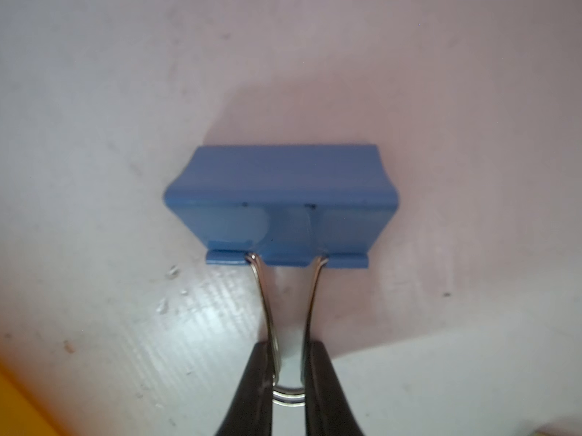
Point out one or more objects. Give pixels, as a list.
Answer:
- blue binder clip (281, 200)

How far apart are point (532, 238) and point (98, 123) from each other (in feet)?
0.438

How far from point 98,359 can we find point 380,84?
0.469 ft

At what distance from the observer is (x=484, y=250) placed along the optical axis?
0.251ft

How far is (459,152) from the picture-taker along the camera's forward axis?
67 millimetres

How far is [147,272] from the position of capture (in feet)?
0.290

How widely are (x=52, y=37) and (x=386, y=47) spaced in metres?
0.086

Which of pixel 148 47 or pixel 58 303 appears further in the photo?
pixel 58 303

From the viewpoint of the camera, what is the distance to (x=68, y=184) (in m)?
0.078

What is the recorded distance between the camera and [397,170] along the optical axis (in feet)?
0.231

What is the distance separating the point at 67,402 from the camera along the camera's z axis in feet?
0.380

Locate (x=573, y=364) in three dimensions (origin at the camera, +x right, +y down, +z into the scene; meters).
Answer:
(0.106, 0.051, 0.089)

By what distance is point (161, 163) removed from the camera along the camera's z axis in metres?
0.074

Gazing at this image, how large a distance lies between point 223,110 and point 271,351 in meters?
0.079

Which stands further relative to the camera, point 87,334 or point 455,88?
point 87,334

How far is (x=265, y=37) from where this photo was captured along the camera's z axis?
62 millimetres

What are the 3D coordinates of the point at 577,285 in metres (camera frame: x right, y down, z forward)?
(0.094, 0.021, 0.078)
